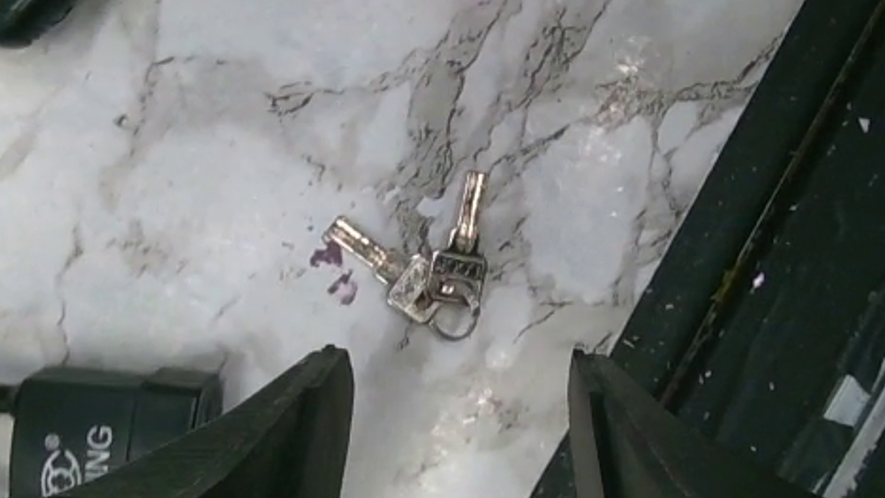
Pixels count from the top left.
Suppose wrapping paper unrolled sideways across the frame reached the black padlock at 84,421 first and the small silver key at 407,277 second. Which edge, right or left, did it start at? Left.
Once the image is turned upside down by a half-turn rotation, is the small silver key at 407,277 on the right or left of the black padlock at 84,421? Left.
